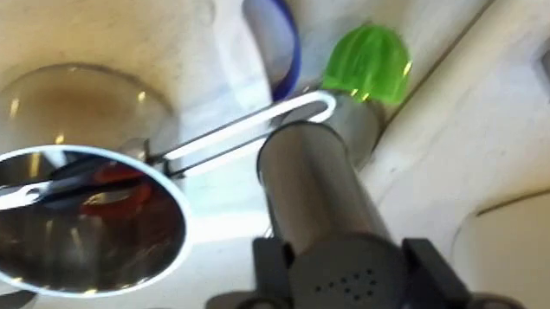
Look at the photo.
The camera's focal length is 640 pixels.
**Does the pot at pixel [72, 107] fall at a range of less than 1000 mm from the camera?**
Yes.

**How far back from the lens is the spot at [396, 106]? No need to be exact.**
544 mm.

**closest to cam between the spot at [462, 226] and the spot at [74, 226]?**
The spot at [74, 226].

**How far away from the viewer does the spot at [422, 29] sit? No need to be exact.**
498 mm.

**What's the length of the vector from the spot at [47, 278] to the spot at [396, 106]? No need to be exact.**
321 mm.

**Ranking the spot at [166, 163] and the spot at [261, 303] by distance from the camera, which comes out farther?**
The spot at [166, 163].

**Please compute the straight-line distance between the spot at [166, 163] and the pot at pixel [72, 107]. No need to be exact.**
75 mm.

**distance from camera to the spot at [47, 278]? No need to be exact.**
499 mm.

